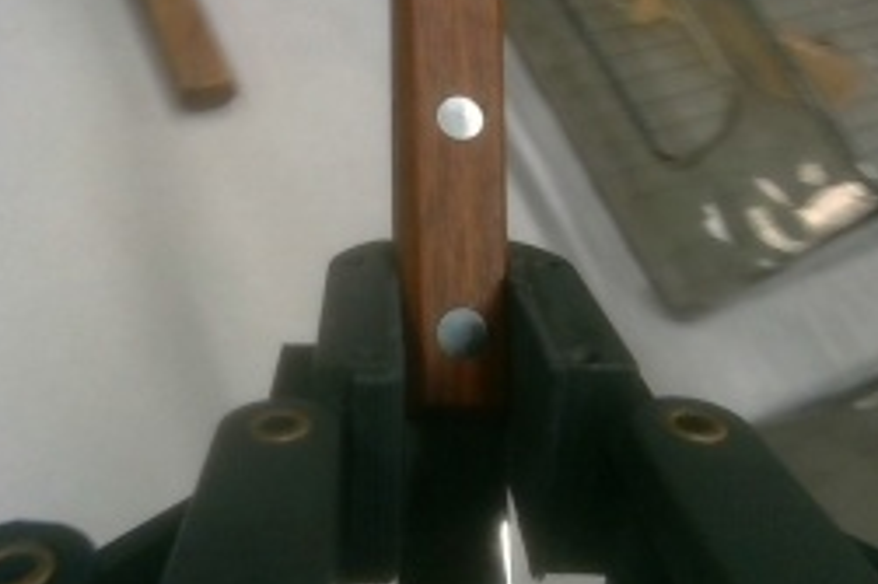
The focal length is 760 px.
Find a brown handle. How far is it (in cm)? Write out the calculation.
Position in the image: (466, 68)
Edge pixels: (397, 123), (502, 121)
Size in pixels = √((502 - 397)² + (123 - 121)²) = 105 px
Physical size ≈ 1.1 cm
Depth = focal length · physical size / size in pixels = 760 · 1.1 / 105 = 8.0 cm
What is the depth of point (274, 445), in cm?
6.2
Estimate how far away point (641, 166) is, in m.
0.21
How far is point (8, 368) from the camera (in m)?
0.17
